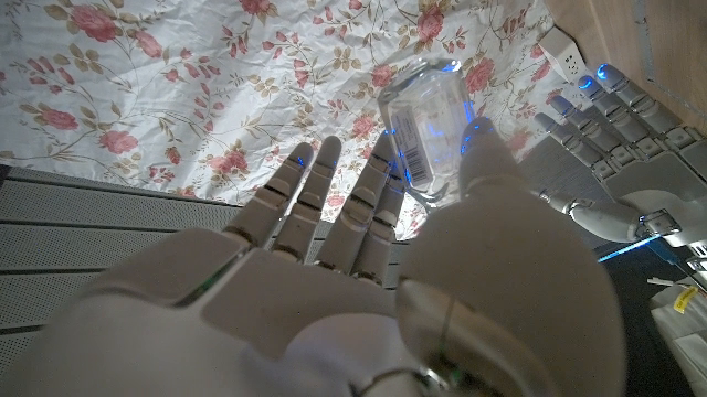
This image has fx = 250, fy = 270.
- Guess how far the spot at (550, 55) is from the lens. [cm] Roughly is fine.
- 63 cm
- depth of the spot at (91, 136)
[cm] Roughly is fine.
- 51 cm
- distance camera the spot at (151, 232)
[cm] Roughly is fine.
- 130 cm
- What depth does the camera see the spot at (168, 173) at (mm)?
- 630 mm
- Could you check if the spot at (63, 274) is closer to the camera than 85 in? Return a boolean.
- true
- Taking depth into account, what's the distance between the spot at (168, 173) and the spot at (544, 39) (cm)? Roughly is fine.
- 100 cm
